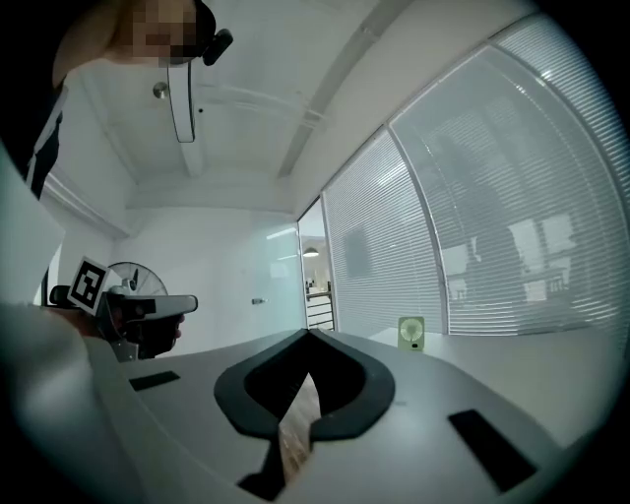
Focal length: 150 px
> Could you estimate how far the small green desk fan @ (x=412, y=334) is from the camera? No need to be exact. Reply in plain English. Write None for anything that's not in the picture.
0.57 meters or so.
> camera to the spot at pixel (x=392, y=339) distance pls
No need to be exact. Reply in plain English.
That's 0.72 meters.
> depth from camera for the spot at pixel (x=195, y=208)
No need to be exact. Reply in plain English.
The depth is 1.66 meters.
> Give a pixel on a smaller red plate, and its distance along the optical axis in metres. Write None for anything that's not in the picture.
None
